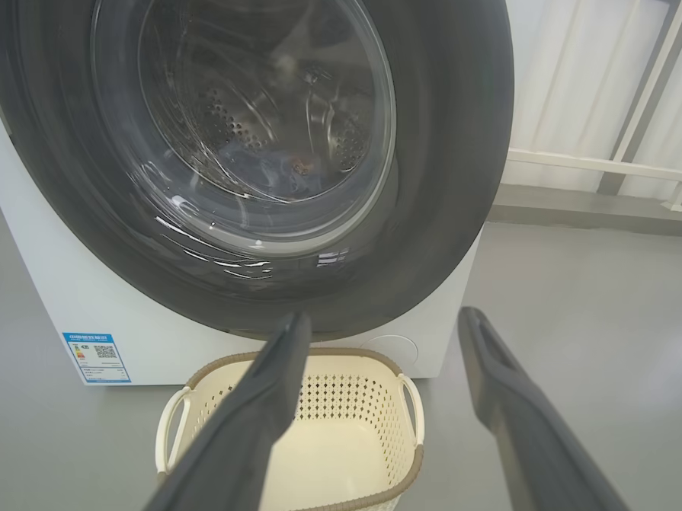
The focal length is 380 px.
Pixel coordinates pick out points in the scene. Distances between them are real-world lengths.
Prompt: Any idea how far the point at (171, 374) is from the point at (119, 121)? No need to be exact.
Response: 0.37 meters.

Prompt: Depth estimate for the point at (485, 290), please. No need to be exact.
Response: 0.93 meters.

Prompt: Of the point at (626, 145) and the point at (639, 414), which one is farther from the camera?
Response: The point at (626, 145).

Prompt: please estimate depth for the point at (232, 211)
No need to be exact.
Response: 0.49 meters.

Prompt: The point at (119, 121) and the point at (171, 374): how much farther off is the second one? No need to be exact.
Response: 0.19 meters.

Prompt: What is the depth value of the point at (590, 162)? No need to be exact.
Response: 1.29 meters.

